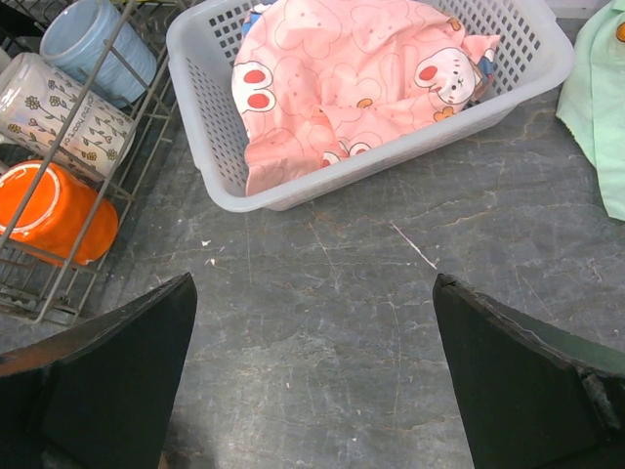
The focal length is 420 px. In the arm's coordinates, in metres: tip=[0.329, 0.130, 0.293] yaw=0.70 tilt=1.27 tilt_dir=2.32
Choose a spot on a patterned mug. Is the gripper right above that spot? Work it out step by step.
Patterned mug: at (31, 97)
Spot straight below the gripper: (369, 359)
Offset right in the picture ≈ -0.293 m
Offset up in the picture ≈ 0.227 m
Picture right, in the arm's axes = (cos(yaw), sin(yaw)) = (cos(0.70), sin(0.70)) = (0.765, 0.644)
Picture up, in the arm's axes = (-sin(yaw), cos(yaw)) = (-0.644, 0.765)
Move = offset right * picture right + offset up * picture up = -0.293 * (0.765, 0.644) + 0.227 * (-0.644, 0.765) = (-0.370, -0.015) m
New position = tip + move = (0.329, 0.130) + (-0.370, -0.015) = (-0.041, 0.115) m
Distance to move = sqrt((-0.370)^2 + (-0.015)^2) = 0.370 m
Lined up (within 0.02 m)? 0.370 >= 0.02, so no
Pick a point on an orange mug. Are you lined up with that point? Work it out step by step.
Orange mug: at (48, 227)
Spot straight below the gripper: (369, 359)
Offset right in the picture ≈ -0.276 m
Offset up in the picture ≈ 0.110 m
Picture right, in the arm's axes = (cos(yaw), sin(yaw)) = (cos(0.70), sin(0.70)) = (0.765, 0.644)
Picture up, in the arm's axes = (-sin(yaw), cos(yaw)) = (-0.644, 0.765)
Move = offset right * picture right + offset up * picture up = -0.276 * (0.765, 0.644) + 0.110 * (-0.644, 0.765) = (-0.282, -0.094) m
New position = tip + move = (0.329, 0.130) + (-0.282, -0.094) = (0.047, 0.036) m
Distance to move = sqrt((-0.282)^2 + (-0.094)^2) = 0.297 m
Lined up (within 0.02 m)? 0.297 >= 0.02, so no
